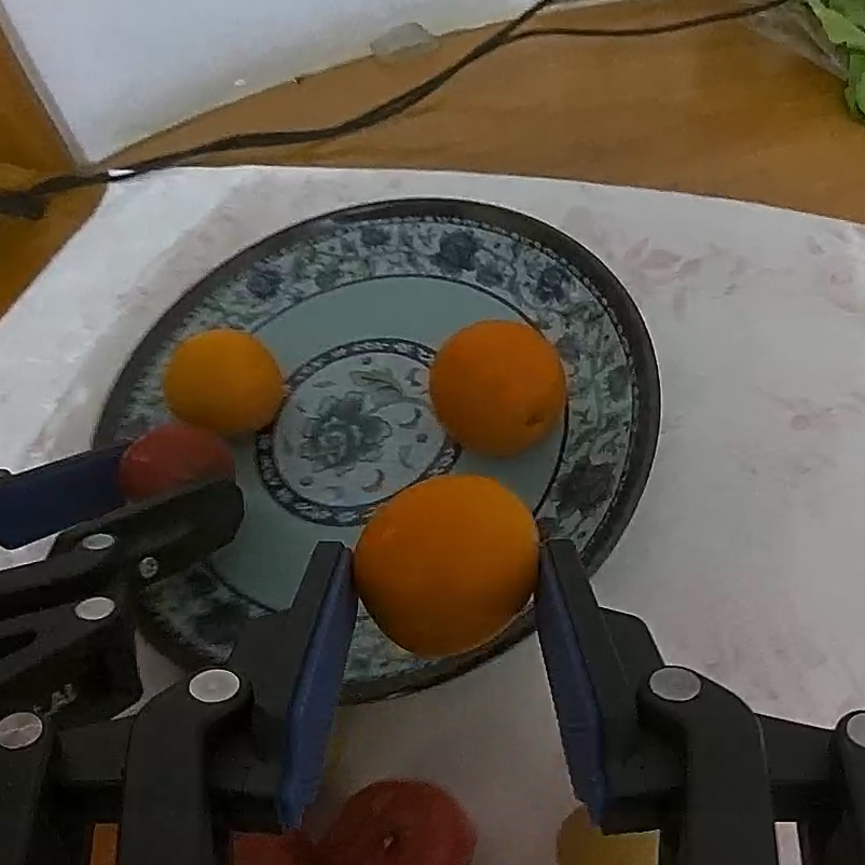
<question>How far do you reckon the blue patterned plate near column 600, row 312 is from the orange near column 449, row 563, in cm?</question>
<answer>11.2</answer>
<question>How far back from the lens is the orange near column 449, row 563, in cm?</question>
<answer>10.6</answer>
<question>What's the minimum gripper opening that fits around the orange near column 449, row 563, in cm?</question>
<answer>3.3</answer>
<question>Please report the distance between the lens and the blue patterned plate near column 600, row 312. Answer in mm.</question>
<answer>195</answer>
